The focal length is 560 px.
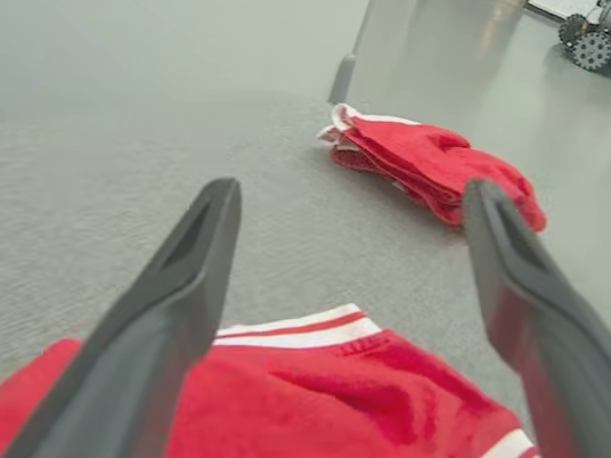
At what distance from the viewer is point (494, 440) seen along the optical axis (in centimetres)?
21.0

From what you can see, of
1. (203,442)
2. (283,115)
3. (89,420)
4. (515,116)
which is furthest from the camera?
(515,116)

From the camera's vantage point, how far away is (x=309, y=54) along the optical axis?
3.419 ft

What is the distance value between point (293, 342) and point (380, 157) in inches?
9.12

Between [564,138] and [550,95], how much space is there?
477 mm

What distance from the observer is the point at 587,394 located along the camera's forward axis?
2.61 inches

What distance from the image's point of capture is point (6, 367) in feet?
0.787

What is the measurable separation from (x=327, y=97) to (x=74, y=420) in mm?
1137

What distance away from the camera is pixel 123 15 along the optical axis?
0.727 metres

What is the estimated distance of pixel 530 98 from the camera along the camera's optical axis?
7.259 feet

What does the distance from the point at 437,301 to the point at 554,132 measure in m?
1.816

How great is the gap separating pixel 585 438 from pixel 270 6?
929 millimetres

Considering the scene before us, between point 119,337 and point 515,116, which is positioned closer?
point 119,337

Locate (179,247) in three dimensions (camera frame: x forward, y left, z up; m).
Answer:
(0.091, 0.020, -0.003)

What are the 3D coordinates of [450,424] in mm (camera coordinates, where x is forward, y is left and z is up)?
(204, -52, -69)

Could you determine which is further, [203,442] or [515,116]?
[515,116]

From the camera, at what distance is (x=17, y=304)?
0.265 m

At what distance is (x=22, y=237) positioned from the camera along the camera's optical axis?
30.1 centimetres

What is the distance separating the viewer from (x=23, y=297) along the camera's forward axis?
269 millimetres

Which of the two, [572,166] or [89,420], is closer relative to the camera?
[89,420]

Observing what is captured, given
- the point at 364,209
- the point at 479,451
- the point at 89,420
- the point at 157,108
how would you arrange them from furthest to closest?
the point at 157,108 > the point at 364,209 > the point at 479,451 > the point at 89,420

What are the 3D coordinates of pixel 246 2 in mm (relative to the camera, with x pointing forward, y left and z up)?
(857, 93, 361)

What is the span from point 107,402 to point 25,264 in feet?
0.808
